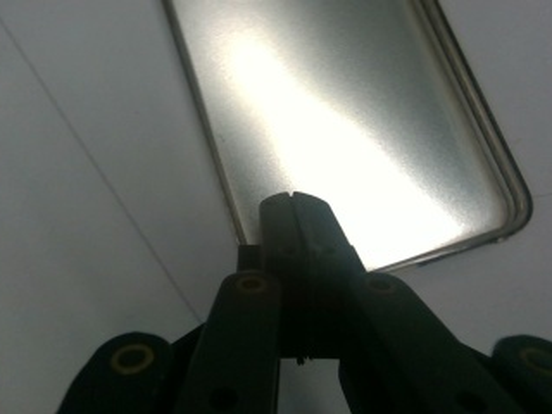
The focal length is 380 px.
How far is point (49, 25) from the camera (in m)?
0.13
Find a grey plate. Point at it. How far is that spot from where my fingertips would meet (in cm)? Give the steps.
Where the fingertips would meet: pixel (285, 235), depth ≈ 11.2 cm
Grey plate: pixel (347, 118), depth ≈ 11.6 cm
Ahead = object depth − fingertip depth = 11.6 − 11.2 = 0.4 cm
Right of the fingertips ≈ 1.9 cm
Down from the fingertips ≈ -3.6 cm
Straight-line distance = √(ahead² + right² + down²) = √(0.4² + 1.9² + (-3.6)²) = 4.1 cm
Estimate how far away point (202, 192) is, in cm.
11.7
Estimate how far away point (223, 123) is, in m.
0.12
